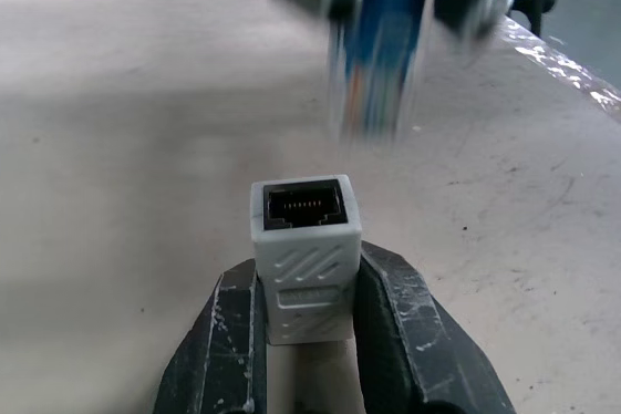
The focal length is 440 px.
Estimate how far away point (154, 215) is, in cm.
11.9
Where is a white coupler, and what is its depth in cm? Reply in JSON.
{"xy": [306, 254], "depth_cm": 8.0}
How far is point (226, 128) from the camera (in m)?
0.15
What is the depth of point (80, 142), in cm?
14.2
